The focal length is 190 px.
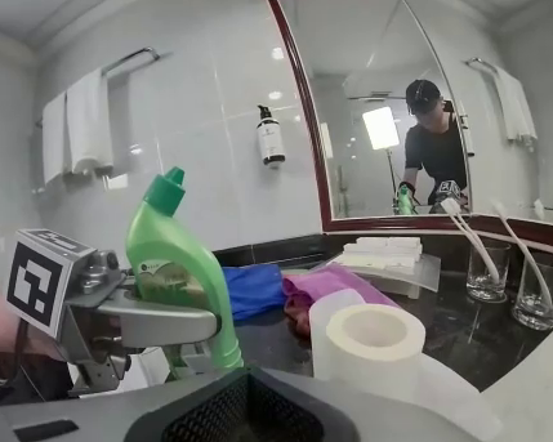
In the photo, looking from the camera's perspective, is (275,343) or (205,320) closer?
(205,320)

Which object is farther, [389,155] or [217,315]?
[389,155]

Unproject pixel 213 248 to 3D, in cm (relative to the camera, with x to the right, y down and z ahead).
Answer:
(-20.0, 8.2, 59.5)

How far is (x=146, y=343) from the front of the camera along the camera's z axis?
0.114 meters

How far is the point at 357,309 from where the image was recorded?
12.9 cm

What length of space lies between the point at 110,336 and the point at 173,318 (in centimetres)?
5.7

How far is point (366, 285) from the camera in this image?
0.297m

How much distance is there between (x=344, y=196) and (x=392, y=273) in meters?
0.302

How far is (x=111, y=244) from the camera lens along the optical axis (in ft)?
1.848

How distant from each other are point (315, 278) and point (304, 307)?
0.186ft

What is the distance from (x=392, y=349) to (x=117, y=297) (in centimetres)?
20.8

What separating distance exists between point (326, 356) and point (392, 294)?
287mm

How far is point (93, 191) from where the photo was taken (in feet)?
1.809

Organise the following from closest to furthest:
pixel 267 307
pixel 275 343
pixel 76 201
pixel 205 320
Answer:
pixel 205 320, pixel 275 343, pixel 267 307, pixel 76 201

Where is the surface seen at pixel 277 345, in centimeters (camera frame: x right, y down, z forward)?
(0.6, 17.4, 23.9)

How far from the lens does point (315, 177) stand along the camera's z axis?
0.608m

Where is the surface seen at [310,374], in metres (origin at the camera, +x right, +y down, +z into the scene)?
(0.044, 0.170, 0.178)

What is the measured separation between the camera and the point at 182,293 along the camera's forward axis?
5.74 inches

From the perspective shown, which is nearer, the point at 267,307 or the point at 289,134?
the point at 267,307

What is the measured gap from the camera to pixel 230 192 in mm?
595

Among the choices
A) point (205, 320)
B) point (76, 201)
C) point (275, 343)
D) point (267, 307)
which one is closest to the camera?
point (205, 320)

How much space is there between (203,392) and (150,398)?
0.023 m

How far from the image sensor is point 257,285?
38.6 centimetres
